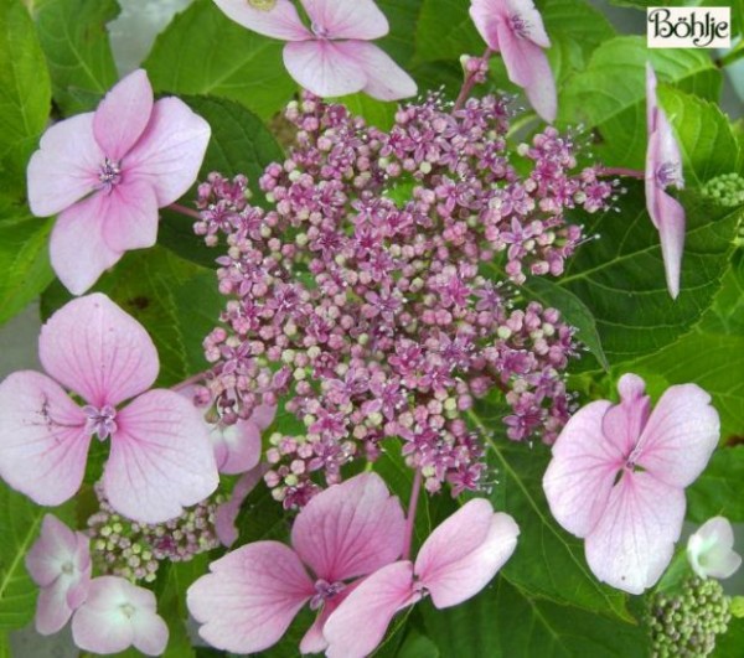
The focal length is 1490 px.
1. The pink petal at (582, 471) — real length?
2.3 centimeters.
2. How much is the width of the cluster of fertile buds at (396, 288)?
7.1 centimeters.
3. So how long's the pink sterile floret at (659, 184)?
4.4 centimeters.
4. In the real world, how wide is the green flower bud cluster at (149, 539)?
2.7 centimeters.
